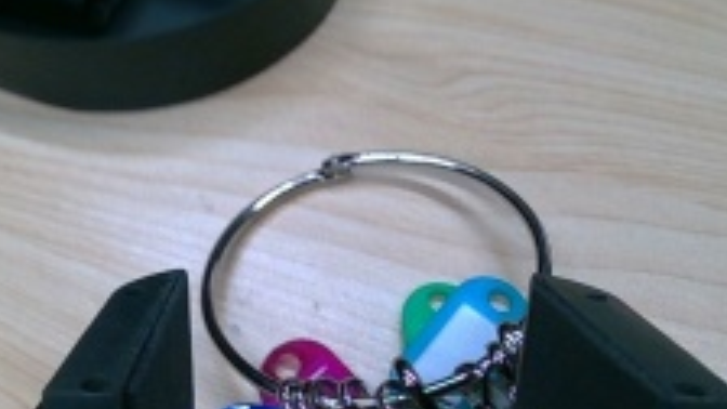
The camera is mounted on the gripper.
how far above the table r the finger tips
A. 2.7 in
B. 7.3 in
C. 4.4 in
A. 2.7 in
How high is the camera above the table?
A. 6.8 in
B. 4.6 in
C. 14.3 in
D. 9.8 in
A. 6.8 in
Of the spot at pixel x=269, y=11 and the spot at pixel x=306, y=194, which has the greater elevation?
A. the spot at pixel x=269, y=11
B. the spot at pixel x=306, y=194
A. the spot at pixel x=269, y=11
